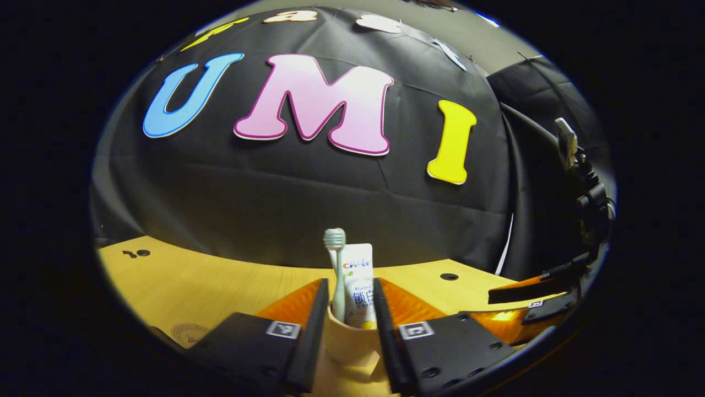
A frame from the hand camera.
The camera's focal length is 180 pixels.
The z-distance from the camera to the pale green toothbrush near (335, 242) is 15.4 centimetres.
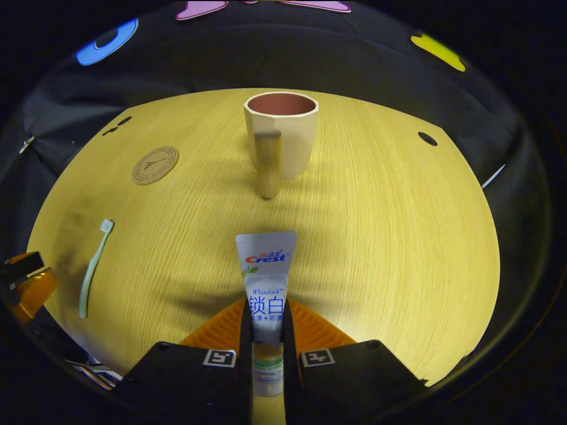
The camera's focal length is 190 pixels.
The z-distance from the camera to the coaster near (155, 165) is 25.3 centimetres.
